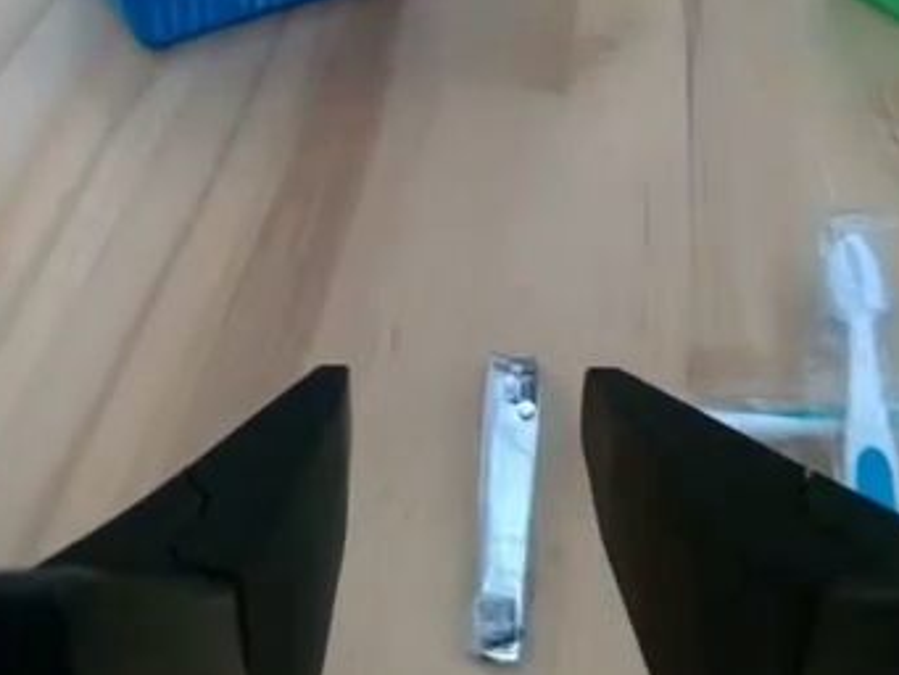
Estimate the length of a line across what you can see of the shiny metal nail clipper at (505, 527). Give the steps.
Real span ≈ 7.9 cm
Edge pixels: (498, 663), (515, 357)
Span in the image = sqrt((515 - 498)^2 + (663 - 357)^2) = 306 px
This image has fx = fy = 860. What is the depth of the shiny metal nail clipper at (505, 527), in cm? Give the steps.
Depth = focal length * real span / span in the image = 860 * 7.9 / 306 = 22.2 cm
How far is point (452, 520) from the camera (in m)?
0.221
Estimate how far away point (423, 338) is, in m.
0.255
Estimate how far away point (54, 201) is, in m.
0.280
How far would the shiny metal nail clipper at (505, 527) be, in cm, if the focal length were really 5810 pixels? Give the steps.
Depth = focal length * real span / span in the image = 5810 * 7.9 / 306 = 150.0 cm
